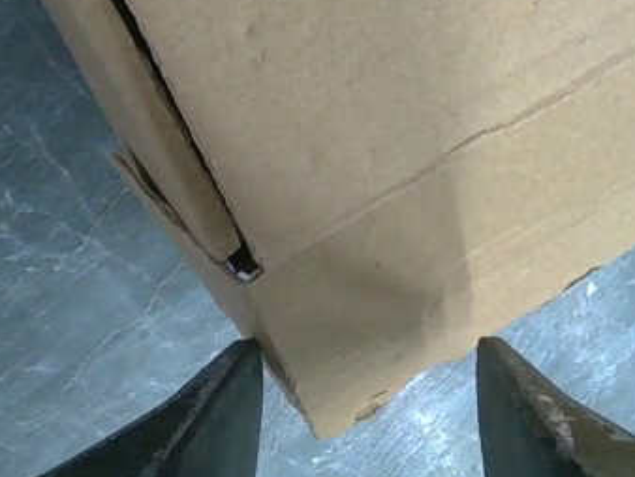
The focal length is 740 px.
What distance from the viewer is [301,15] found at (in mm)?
102

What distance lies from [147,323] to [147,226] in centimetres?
2.6

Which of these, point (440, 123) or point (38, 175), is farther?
point (38, 175)

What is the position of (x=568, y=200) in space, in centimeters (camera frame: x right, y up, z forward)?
(5.1, 0.8, 14.6)

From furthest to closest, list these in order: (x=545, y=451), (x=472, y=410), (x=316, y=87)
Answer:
1. (x=472, y=410)
2. (x=316, y=87)
3. (x=545, y=451)

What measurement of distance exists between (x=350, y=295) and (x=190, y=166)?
3.8 centimetres

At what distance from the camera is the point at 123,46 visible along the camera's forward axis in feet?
0.329

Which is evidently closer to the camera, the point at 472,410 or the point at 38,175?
the point at 38,175

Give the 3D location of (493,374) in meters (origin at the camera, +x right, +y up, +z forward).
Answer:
(0.029, -0.022, 0.119)

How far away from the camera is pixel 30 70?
0.153 meters

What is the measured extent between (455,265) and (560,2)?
5.1 cm

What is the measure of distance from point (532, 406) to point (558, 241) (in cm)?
6.2

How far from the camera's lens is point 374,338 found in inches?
5.49

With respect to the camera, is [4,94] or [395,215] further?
[4,94]

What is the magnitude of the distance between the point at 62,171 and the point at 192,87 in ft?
0.237

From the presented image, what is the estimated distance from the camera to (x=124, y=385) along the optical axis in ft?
0.621

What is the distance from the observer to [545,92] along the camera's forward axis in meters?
0.129

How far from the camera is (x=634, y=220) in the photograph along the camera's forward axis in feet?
0.529

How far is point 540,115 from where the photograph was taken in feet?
0.428

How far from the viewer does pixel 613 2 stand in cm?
12.6

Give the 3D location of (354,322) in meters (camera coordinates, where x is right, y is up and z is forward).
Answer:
(0.007, -0.015, 0.134)

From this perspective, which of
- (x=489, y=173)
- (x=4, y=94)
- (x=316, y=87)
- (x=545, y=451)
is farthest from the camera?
(x=4, y=94)

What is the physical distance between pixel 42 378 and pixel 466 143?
0.385 feet
